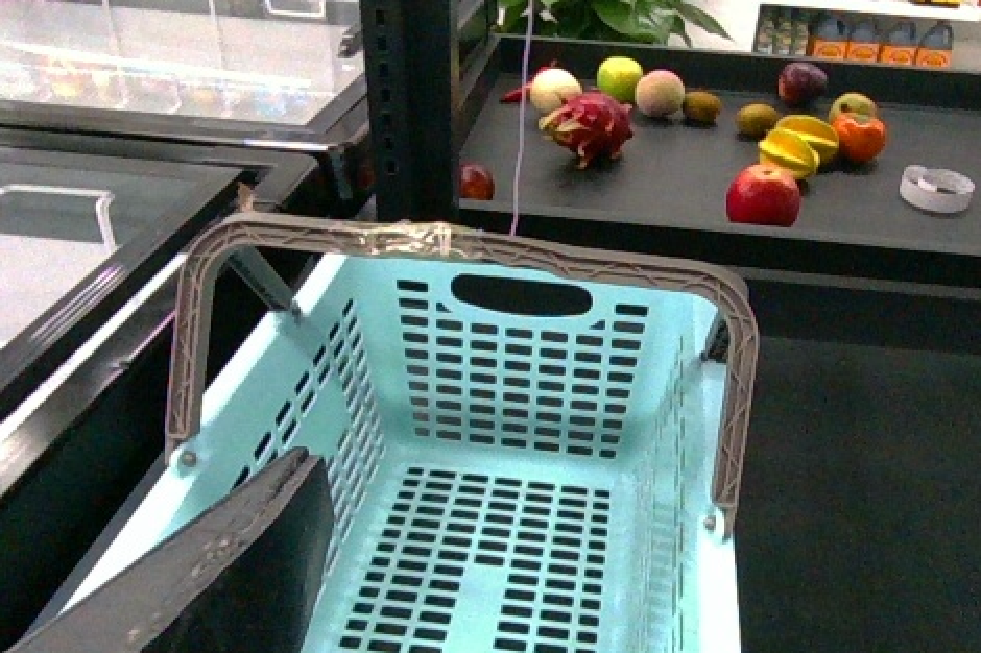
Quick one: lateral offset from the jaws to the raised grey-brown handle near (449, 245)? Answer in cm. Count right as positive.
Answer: -7.2
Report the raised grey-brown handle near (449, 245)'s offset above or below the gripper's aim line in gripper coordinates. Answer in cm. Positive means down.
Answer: 9.6
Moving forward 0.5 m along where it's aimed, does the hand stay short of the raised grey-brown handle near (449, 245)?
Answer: no
